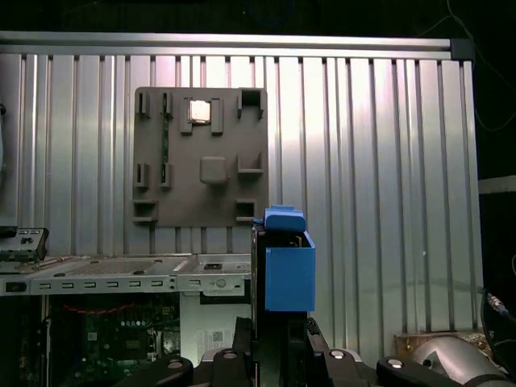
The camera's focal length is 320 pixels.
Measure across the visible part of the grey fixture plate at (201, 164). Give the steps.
True size ≈ 21.5 cm
Opposite edges: (200, 226), (202, 88)
Size in pixels = √((202 − 200)² + (226 − 88)²) = 138 px
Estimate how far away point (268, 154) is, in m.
0.508
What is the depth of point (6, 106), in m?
0.487
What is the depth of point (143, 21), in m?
1.323
